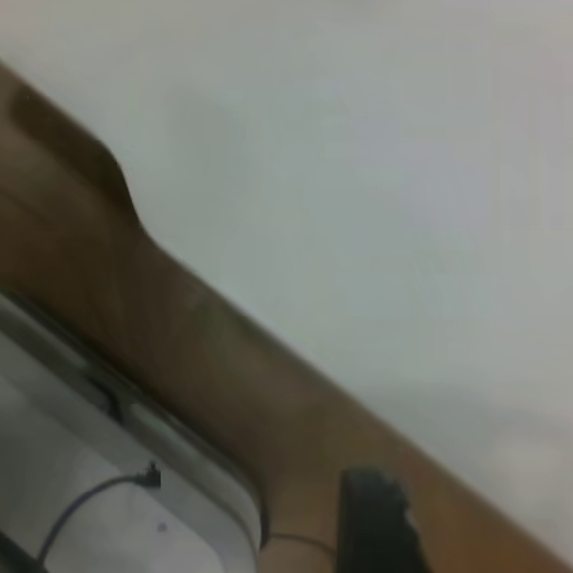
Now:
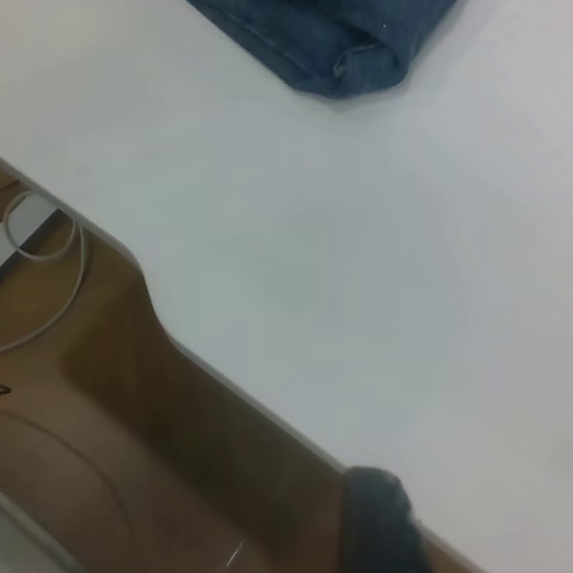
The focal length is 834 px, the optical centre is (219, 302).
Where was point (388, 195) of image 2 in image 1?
[376, 83]
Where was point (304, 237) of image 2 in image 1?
[288, 130]
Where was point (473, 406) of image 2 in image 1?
[444, 312]
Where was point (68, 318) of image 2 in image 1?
hidden
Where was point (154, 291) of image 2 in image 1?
[135, 190]
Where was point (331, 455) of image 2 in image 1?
[310, 358]
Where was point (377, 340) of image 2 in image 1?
[357, 245]
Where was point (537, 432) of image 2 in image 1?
[500, 338]
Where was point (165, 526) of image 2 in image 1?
[128, 274]
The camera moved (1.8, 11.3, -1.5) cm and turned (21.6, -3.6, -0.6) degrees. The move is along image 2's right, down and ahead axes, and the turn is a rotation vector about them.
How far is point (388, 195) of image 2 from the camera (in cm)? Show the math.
Same point in image 1: (376, 83)
Lens distortion: small
With the camera's turn undone = (376, 83) rotated by (-21.6, 3.6, 0.6) degrees = (427, 404)
Disparity in y = 404 - 195 = 209 px
Pixels from centre = 404 - 302 = 102 px
Depth = (focal length * move down - pixels from centre * move ahead) / disparity = (834 * 11.3 - 102 * (-1.5)) / 209 = (9424.2 - (-153)) / 209 = 9577.2 / 209 = 45.8 cm
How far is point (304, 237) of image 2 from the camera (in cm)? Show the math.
Same point in image 1: (288, 130)
Lens distortion: small
With the camera's turn undone = (288, 130) rotated by (-21.6, 3.6, 0.6) degrees = (341, 449)
Disparity in y = 449 - 237 = 212 px
Pixels from centre = 449 - 302 = 147 px
Depth = (focal length * move down - pixels from centre * move ahead) / disparity = (834 * 11.3 - 147 * (-1.5)) / 212 = (9424.2 - (-220.5)) / 212 = 9644.7 / 212 = 45.5 cm
